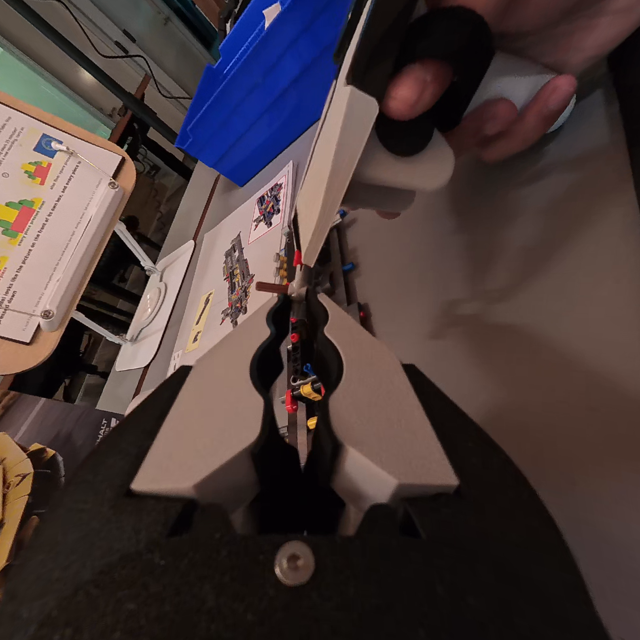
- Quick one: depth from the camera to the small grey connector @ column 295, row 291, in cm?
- Looks like 14.3 cm.
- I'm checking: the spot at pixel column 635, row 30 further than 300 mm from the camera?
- No.
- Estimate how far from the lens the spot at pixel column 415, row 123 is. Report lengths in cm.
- Around 14.0 cm.
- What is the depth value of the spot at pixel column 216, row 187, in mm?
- Somewhere near 588 mm.
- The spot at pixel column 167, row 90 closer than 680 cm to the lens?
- Yes.
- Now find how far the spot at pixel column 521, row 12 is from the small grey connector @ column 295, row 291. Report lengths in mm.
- Close to 142 mm.
